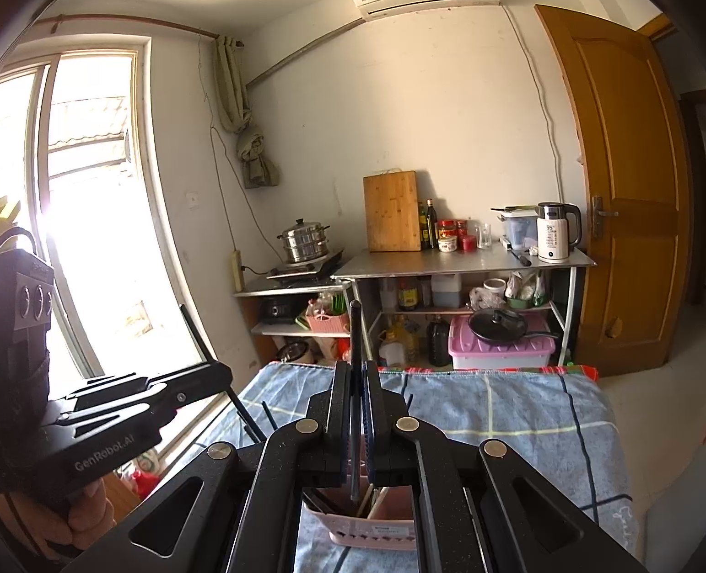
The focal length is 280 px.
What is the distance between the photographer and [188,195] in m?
1.251

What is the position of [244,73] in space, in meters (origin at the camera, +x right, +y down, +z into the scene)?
(-0.757, -1.510, 1.443)

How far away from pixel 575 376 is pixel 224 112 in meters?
1.987

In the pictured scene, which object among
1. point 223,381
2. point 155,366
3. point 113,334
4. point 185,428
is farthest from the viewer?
point 113,334

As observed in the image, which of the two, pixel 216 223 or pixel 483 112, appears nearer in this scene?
pixel 483 112

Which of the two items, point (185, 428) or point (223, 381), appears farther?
point (185, 428)

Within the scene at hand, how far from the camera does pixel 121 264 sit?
2.472 meters

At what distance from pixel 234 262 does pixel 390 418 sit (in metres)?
1.593

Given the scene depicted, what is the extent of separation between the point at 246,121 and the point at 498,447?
1906mm

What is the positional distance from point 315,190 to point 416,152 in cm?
65.7

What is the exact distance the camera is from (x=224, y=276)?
148.0 centimetres

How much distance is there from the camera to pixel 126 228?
2312mm

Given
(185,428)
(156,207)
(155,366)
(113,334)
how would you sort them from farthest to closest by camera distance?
1. (113,334)
2. (155,366)
3. (185,428)
4. (156,207)

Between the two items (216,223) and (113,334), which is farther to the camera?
(113,334)

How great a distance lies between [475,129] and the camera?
1225mm

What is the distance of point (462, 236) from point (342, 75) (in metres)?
1.183

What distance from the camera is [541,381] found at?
432 mm

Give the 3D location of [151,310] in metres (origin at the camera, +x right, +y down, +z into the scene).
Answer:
(-2.804, 0.301, 3.186)

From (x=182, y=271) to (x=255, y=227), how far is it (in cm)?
59.5

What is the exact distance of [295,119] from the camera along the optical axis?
60.45 inches

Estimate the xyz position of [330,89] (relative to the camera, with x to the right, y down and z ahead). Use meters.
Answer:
(-0.137, -1.196, 1.399)

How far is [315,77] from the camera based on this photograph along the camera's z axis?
138.9cm

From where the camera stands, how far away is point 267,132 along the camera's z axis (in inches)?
63.81
